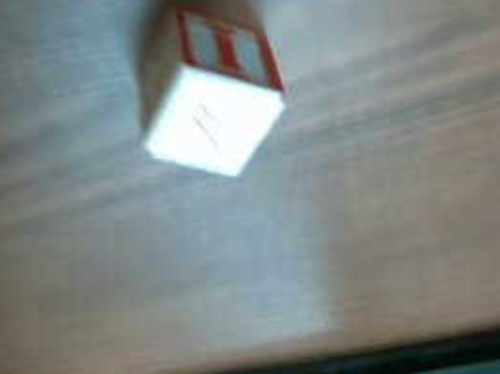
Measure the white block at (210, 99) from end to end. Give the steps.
Actual size ≈ 4.1 cm
Opposite edges: (192, 166), (232, 25)
Apparent size = √((232 - 192)² + (166 - 25)²) = 147 px
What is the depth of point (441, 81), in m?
0.20
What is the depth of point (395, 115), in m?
0.21
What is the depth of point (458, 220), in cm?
25.5
